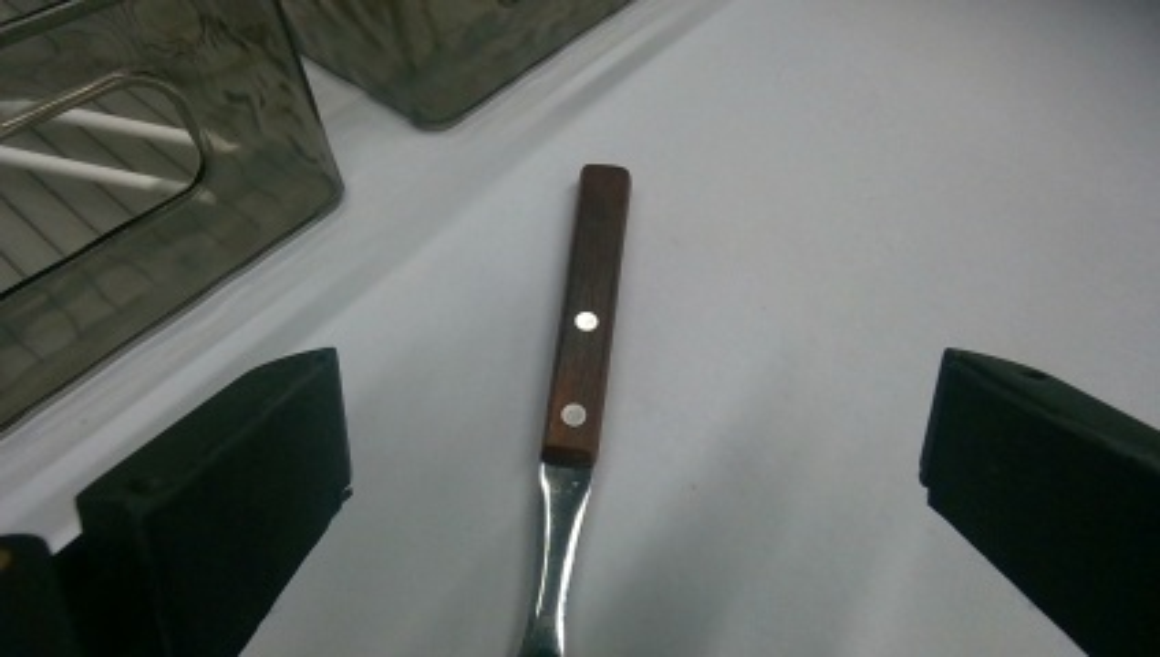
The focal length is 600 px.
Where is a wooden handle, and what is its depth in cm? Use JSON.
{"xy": [605, 184], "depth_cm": 18.3}
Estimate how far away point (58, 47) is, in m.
0.11
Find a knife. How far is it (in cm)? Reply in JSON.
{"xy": [570, 447], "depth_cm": 13.8}
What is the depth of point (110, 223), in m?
0.13
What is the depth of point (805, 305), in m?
0.18
